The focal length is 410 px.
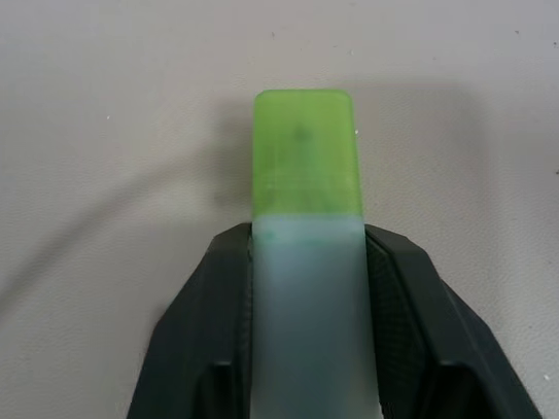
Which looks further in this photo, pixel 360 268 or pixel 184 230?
pixel 184 230

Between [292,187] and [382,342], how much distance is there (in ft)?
0.118

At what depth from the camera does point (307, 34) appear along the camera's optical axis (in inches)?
5.04

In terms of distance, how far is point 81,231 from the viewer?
108 millimetres

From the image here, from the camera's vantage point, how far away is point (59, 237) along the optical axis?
10.7cm

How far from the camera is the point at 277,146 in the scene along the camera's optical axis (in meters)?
0.091

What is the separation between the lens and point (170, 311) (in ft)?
0.213

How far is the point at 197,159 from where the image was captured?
0.114 meters

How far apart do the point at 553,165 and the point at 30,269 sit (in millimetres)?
146

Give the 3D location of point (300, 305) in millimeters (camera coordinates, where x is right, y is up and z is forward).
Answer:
(4, -19, 80)

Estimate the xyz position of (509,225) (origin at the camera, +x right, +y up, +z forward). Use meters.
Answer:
(0.062, -0.004, 0.110)

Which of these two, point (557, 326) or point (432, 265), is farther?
point (557, 326)

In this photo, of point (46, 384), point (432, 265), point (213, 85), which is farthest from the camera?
point (213, 85)

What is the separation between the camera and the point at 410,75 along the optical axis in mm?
124

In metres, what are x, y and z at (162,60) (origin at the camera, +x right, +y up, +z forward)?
(-0.037, 0.046, 0.125)

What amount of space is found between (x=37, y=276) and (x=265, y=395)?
0.068 meters

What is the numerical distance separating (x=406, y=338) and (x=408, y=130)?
7.1 centimetres

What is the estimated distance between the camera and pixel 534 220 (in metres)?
0.110

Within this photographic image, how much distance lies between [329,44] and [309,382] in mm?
99

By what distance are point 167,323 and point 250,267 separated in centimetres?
2.0

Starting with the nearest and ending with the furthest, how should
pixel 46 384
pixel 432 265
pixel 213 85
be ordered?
pixel 432 265, pixel 46 384, pixel 213 85

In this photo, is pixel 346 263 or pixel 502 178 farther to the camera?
pixel 502 178

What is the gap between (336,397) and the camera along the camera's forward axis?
75 mm
